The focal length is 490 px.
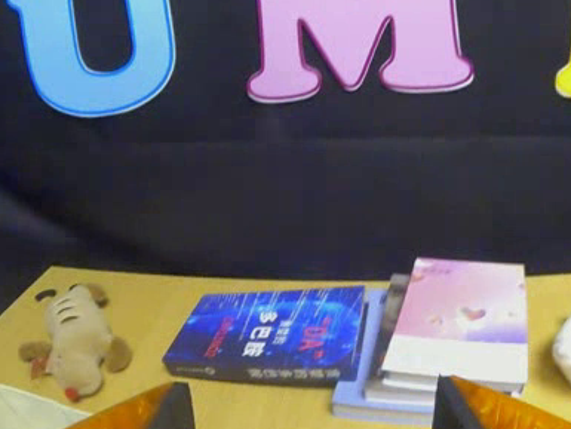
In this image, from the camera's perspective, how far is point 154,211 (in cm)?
90.4

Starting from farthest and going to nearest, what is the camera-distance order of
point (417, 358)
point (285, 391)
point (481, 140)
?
point (481, 140), point (285, 391), point (417, 358)

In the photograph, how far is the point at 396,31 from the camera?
2.230 feet

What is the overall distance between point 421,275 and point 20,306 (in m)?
0.789

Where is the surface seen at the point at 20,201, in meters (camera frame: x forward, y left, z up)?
(0.985, 0.600, 0.029)

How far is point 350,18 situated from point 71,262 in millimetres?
823

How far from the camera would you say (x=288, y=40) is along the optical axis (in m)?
0.712

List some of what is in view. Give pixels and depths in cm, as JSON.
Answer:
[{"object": "white box", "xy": [6, 423], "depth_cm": 41.7}]

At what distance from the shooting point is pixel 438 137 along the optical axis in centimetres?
74.9

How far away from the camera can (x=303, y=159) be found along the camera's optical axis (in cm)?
80.4

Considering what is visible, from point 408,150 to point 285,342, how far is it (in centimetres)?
39.9

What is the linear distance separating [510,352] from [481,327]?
58mm

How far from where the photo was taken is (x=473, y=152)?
0.751 metres

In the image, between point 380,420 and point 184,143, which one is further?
point 184,143

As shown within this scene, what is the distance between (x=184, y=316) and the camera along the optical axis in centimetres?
79.0

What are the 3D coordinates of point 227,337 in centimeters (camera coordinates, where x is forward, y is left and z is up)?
(65.3, 8.1, -19.6)

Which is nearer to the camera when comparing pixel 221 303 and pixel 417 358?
pixel 417 358

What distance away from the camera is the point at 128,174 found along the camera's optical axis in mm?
876
